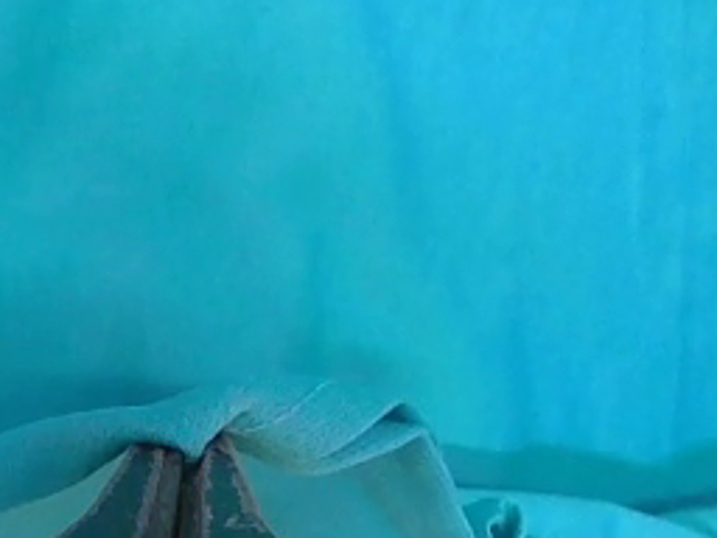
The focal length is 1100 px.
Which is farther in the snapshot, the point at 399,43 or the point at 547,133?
the point at 547,133

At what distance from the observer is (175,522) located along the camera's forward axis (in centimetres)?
10.9

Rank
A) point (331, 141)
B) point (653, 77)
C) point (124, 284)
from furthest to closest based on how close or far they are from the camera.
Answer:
1. point (653, 77)
2. point (331, 141)
3. point (124, 284)

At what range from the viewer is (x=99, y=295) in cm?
26.4

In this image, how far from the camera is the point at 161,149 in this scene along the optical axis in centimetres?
27.1

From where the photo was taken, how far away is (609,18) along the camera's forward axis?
35.8cm

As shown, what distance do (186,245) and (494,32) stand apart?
0.387ft

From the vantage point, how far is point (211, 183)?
0.28m

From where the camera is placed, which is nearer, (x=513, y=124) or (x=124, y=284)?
(x=124, y=284)

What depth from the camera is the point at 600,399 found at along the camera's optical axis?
0.37 metres

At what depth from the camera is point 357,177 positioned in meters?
0.31

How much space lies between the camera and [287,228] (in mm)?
294

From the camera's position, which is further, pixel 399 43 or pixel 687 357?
pixel 687 357

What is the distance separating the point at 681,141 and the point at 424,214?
0.365ft

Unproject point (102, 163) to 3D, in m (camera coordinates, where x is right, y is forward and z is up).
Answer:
(-0.062, 0.263, 0.025)

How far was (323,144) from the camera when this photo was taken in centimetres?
29.9

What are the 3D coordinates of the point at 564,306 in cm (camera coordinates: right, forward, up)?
(6.4, 35.5, -1.2)

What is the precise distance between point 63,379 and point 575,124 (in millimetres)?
182

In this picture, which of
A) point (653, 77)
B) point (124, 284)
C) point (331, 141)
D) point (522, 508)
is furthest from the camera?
point (653, 77)

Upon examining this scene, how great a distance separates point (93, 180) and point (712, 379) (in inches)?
9.44

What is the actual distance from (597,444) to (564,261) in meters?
0.06

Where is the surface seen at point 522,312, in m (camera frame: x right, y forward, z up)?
(0.049, 0.344, -0.014)

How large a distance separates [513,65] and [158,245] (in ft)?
0.42
